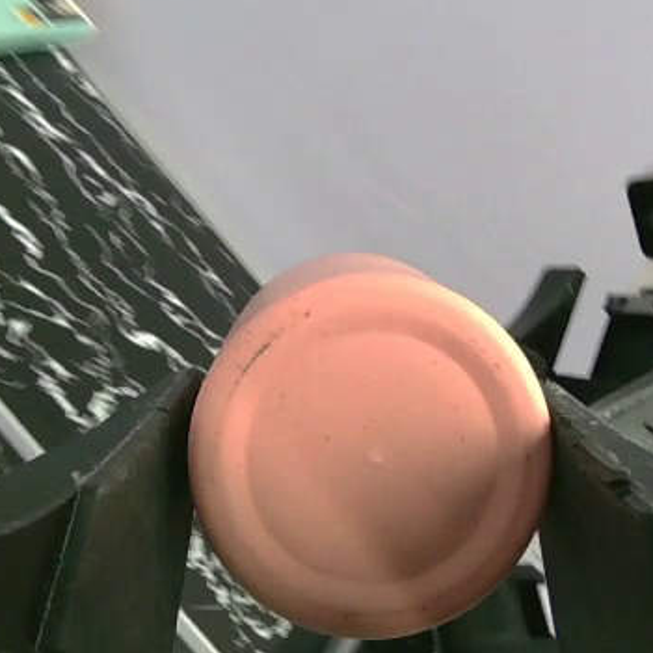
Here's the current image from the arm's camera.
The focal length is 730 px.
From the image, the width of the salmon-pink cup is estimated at six centimetres.
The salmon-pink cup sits eleven centimetres from the camera.
